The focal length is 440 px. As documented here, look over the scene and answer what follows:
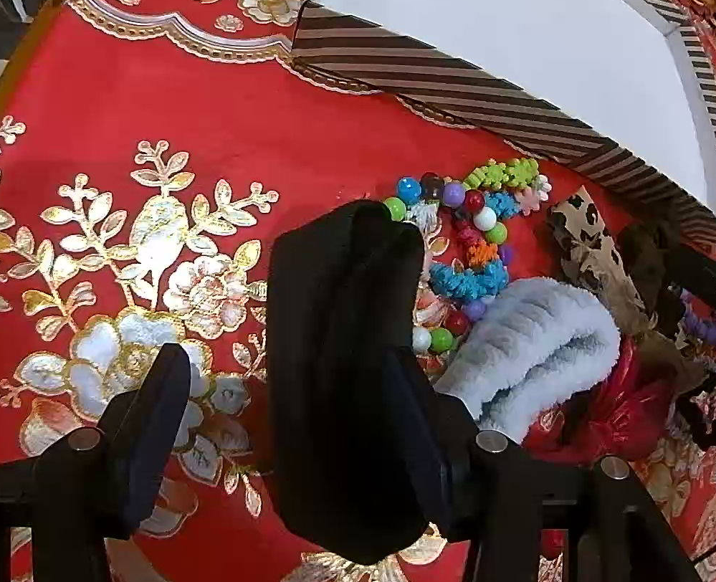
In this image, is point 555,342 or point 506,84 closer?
point 555,342

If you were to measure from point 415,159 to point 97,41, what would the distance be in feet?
0.475

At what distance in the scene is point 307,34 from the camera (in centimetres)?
15.0

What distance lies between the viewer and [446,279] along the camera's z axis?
0.538 ft

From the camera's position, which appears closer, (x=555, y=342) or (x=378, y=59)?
(x=555, y=342)

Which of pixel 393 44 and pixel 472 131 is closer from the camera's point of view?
pixel 393 44

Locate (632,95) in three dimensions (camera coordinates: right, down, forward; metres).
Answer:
(0.202, -0.129, 0.248)

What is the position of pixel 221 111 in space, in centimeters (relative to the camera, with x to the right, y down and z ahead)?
(-5.3, -7.1, 15.8)

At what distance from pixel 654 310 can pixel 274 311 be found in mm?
181

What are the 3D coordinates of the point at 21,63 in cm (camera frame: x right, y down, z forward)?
(-13.4, -9.2, 12.3)

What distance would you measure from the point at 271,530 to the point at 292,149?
144 millimetres

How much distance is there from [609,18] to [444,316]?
0.295 meters

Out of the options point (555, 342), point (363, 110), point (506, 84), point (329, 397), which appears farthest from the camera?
point (363, 110)

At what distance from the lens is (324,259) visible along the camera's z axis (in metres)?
0.120

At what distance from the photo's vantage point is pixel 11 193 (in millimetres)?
120

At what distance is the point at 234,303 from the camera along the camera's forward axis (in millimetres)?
150

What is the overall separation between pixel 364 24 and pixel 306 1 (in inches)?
0.90

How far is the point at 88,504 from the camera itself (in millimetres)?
59

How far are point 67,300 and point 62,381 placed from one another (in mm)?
29

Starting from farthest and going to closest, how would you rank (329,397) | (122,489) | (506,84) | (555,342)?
(506,84) → (555,342) → (329,397) → (122,489)

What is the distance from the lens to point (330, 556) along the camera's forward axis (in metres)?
0.147

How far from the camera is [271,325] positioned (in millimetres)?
122

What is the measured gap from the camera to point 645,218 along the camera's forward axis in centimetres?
22.7
